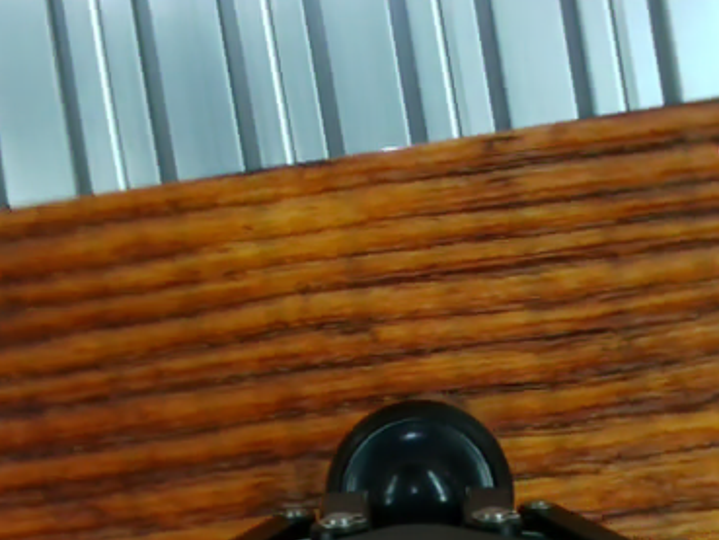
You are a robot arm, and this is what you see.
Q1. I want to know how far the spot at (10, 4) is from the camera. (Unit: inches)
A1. 17.1 inches.

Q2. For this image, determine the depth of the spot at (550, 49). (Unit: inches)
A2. 16.2 inches.

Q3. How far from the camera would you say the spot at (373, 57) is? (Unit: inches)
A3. 16.5 inches.

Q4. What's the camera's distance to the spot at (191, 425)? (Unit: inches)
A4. 16.5 inches.

